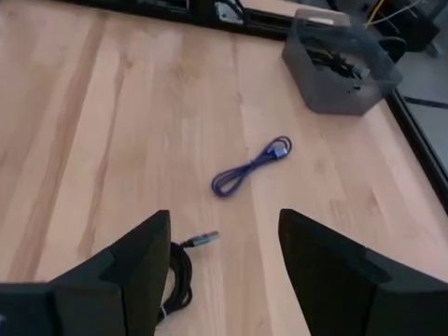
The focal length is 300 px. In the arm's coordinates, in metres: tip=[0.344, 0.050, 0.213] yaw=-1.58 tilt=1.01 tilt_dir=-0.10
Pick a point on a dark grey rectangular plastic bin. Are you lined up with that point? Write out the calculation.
Dark grey rectangular plastic bin: pixel (337, 94)
Where the gripper would land if lowered vertically: (171, 327)
Error right in the picture ≈ 0.240 m
Error up in the picture ≈ 0.324 m
Picture right, in the arm's axes = (cos(yaw), sin(yaw)) = (cos(-1.58), sin(-1.58)) = (-0.009, -1.000)
Picture up, in the arm's axes = (-sin(yaw), cos(yaw)) = (1.000, -0.009)
Move = error right · picture right + error up · picture up = 0.240 · (-0.009, -1.000) + 0.324 · (1.000, -0.009) = (0.322, -0.243) m
Target = tip + move = (0.344, 0.050) + (0.322, -0.243) = (0.666, -0.193) m
Distance to move = √(0.322² + (-0.243)²) = 0.403 m
Lined up (within 0.02 m)? 0.403 ≥ 0.02, so no
